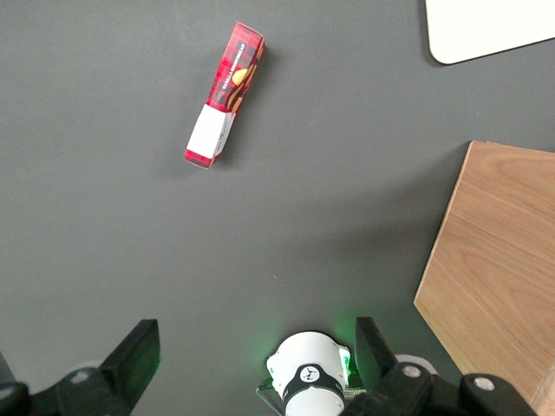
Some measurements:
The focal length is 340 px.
### Tell me: pixel x=400, y=186 or pixel x=201, y=373, which is nearer the camera?
A) pixel x=201, y=373
B) pixel x=400, y=186
B)

### Find the depth of pixel x=295, y=109.
A) 158.5 cm
B) 59.2 cm
C) 96.9 cm
B)

### closest to cam between pixel x=60, y=114 and pixel x=270, y=401?
A) pixel x=270, y=401
B) pixel x=60, y=114
B)

### Estimate how far from the lens pixel x=244, y=308 is.
A) 24.9 cm
B) 42.2 cm
C) 71.3 cm
D) 120.6 cm
C)

### Depth reading at pixel x=232, y=161?
A) 192.3 cm
B) 61.8 cm
C) 109.0 cm
D) 339.2 cm
B)

